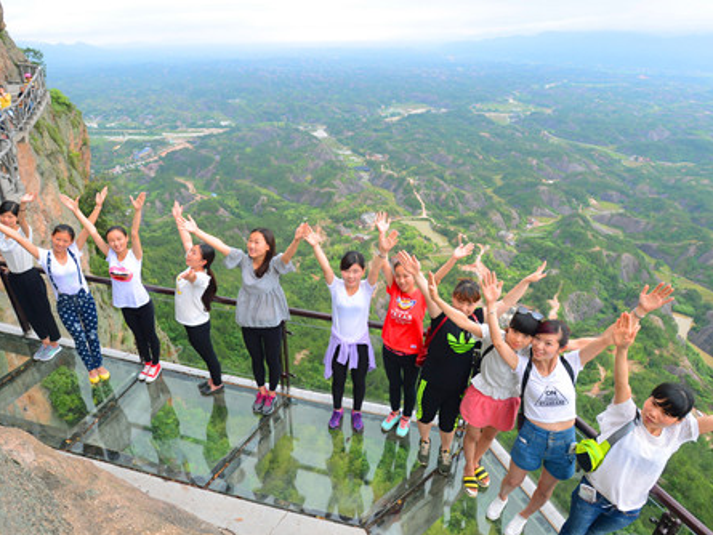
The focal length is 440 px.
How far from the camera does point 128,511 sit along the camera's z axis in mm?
2417

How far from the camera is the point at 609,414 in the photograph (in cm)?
303

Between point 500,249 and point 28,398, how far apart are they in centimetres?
7246

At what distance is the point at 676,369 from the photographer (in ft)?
147

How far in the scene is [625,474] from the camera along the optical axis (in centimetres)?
286

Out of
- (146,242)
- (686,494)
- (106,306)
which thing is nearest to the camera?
(106,306)

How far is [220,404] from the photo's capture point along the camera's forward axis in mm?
4546

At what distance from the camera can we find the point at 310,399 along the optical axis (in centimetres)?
476

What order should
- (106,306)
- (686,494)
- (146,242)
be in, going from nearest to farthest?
(106,306), (686,494), (146,242)

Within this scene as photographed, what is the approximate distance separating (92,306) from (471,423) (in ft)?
12.9

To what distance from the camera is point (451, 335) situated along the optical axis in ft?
11.7

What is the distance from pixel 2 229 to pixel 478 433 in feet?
15.7

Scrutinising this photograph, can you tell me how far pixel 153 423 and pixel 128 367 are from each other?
952 millimetres

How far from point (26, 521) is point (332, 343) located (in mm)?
2705

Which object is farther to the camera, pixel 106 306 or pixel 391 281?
pixel 106 306

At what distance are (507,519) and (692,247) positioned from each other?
90979 mm

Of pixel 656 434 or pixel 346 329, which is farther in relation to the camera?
pixel 346 329

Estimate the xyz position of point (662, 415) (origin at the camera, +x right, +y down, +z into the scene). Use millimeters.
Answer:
(1852, 905, 2763)

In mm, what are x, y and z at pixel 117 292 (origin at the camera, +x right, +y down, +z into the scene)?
(-2403, 251, 4310)

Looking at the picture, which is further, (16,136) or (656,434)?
(16,136)

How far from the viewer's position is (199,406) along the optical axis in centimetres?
449

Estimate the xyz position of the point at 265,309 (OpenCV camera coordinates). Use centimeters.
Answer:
(-85, 39, 402)

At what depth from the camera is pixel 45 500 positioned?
69.6 inches
